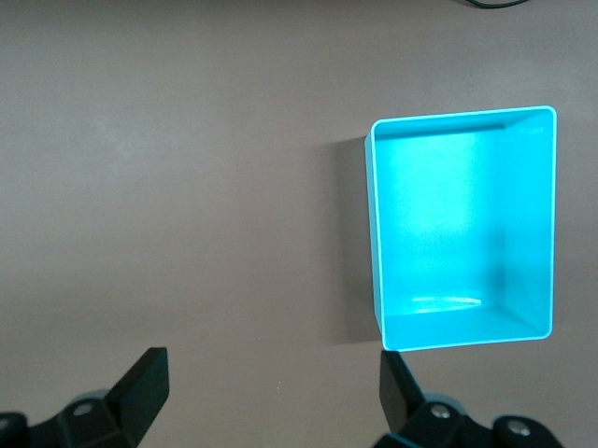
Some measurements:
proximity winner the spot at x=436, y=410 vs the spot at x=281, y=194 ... the spot at x=436, y=410
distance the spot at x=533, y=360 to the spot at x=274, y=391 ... 457 millimetres
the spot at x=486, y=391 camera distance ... 633 millimetres
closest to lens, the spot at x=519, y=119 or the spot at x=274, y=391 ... the spot at x=519, y=119
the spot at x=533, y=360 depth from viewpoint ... 625 millimetres
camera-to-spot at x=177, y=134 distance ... 561 millimetres
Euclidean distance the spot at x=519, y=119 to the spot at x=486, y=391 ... 463 millimetres
